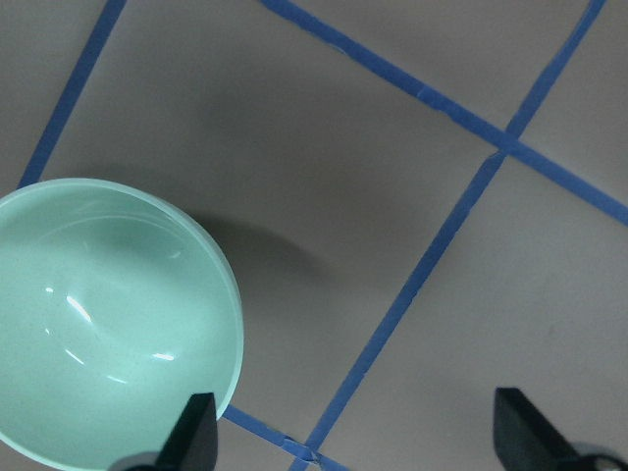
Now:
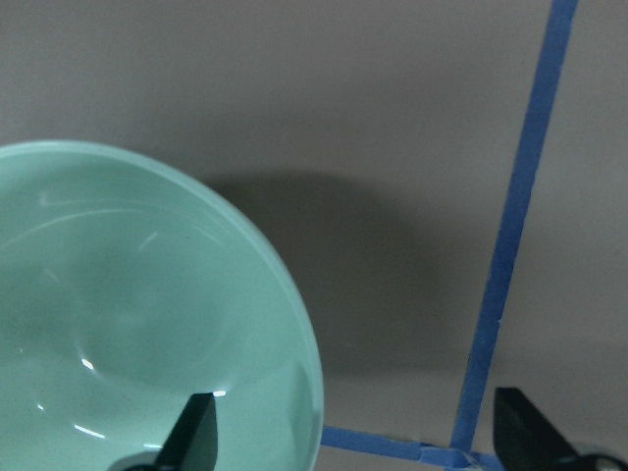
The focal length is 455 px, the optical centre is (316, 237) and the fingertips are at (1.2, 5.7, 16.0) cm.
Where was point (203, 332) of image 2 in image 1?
[167, 312]
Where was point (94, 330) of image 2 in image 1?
[94, 288]
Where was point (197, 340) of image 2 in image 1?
[162, 316]
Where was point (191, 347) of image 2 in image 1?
[156, 320]
